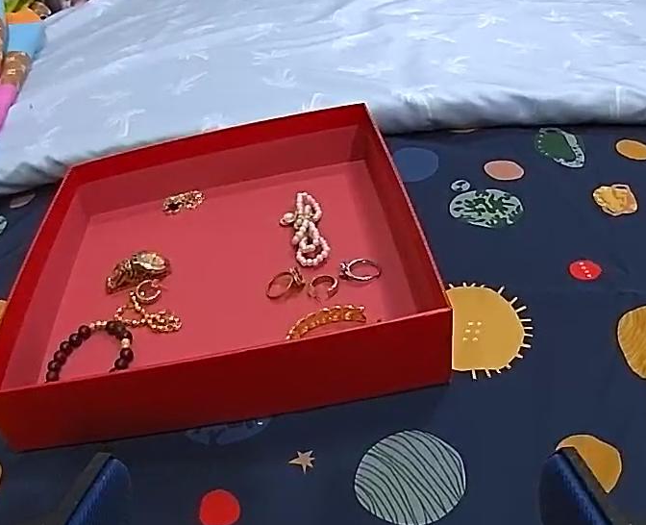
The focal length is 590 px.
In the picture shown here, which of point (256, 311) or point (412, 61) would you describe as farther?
point (412, 61)

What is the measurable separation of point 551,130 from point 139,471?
41.5 cm

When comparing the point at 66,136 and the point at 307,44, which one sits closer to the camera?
the point at 66,136

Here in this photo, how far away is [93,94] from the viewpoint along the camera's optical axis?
58.8 cm

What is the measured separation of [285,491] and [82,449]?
0.11 metres

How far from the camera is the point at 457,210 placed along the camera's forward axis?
0.40 metres

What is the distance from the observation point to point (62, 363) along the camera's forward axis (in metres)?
0.34

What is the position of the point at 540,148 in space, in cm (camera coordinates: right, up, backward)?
(17.6, 9.5, -45.8)

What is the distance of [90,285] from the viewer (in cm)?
39.4

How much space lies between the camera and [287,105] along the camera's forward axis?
49.3cm

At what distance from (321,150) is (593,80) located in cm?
25.4

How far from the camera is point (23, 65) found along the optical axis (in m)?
0.69

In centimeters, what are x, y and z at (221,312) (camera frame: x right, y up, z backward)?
(-6.1, -2.9, -35.3)

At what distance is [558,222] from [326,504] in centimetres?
24.3

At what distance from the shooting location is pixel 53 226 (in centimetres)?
39.2

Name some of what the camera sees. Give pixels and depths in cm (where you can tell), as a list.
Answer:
- small earring (184, 203): 45.6 cm
- gold cuff (328, 317)
- dark bead bracelet (92, 344)
- gold watch (140, 267): 37.9 cm
- shallow red box (227, 390): 26.9 cm

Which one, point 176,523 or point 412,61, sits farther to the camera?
point 412,61

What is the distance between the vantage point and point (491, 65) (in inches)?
20.24
